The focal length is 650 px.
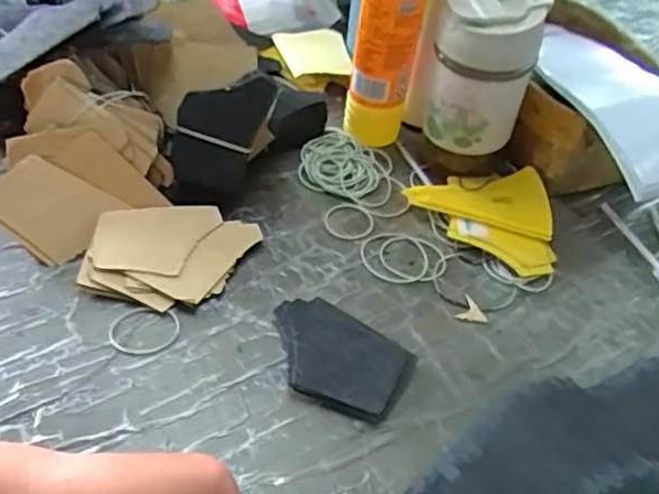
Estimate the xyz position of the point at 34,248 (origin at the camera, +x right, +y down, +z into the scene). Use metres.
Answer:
(-0.223, 0.001, 0.492)

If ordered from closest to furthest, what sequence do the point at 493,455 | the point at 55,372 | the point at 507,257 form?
1. the point at 493,455
2. the point at 55,372
3. the point at 507,257

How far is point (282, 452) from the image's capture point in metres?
0.41

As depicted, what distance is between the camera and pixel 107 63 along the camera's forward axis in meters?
0.53

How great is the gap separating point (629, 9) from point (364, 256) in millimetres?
560

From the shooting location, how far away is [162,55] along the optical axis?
571mm

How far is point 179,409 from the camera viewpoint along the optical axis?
0.42 meters

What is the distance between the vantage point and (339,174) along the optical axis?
0.58 m

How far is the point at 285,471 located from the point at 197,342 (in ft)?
0.37

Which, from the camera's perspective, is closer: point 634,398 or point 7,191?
point 634,398

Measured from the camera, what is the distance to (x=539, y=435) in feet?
1.22

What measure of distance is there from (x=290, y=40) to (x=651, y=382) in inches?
19.73

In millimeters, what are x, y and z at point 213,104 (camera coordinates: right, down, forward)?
(-92, -113, 519)

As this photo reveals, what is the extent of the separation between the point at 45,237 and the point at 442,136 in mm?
331

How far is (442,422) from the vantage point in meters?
0.44

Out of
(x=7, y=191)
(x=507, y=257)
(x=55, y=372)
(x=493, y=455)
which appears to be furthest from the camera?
(x=507, y=257)

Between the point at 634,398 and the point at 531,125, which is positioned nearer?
the point at 634,398

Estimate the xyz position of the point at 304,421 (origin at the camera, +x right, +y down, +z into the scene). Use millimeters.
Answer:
(-17, 115, 424)

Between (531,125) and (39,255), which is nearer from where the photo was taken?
(39,255)

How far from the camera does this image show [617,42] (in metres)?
0.63

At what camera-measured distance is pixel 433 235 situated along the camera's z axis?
549 millimetres

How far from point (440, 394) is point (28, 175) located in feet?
1.12

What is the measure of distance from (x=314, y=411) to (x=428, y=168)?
271 mm
